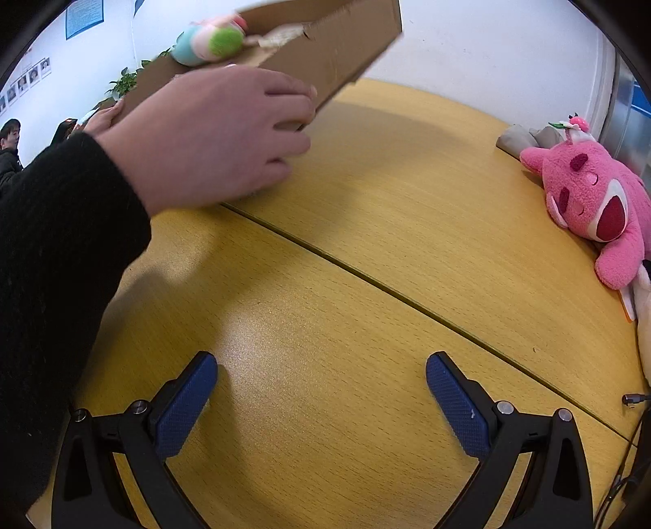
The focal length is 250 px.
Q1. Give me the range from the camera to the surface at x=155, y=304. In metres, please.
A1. 0.130 m, roughly.

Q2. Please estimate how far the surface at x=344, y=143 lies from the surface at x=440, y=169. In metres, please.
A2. Best guess: 0.109 m.

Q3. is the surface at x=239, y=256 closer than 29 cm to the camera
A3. Yes.

